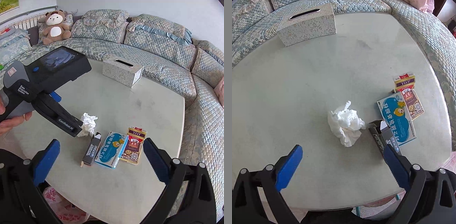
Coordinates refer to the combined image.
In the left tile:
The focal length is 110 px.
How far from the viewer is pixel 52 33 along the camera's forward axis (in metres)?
1.16

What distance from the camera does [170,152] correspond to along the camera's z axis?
324 millimetres

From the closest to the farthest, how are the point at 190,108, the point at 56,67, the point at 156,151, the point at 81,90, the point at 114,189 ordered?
the point at 156,151 < the point at 56,67 < the point at 114,189 < the point at 81,90 < the point at 190,108

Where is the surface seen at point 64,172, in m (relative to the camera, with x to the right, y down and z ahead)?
(-0.137, 0.183, 0.258)

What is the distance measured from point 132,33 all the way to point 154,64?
0.58 m

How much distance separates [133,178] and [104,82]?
1.461ft

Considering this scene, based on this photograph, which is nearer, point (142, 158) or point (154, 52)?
point (142, 158)

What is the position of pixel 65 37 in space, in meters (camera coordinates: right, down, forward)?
(-0.722, -1.207, 1.283)

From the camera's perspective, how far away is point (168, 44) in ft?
3.06

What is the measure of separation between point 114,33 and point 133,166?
1.47m

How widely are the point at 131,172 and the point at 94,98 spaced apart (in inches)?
12.76

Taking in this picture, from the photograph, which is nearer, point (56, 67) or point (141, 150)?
point (56, 67)

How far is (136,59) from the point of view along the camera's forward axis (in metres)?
0.88

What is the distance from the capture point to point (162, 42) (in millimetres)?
952

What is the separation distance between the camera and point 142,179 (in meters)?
0.27

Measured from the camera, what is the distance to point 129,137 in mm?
328

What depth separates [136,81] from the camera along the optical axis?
21.41 inches
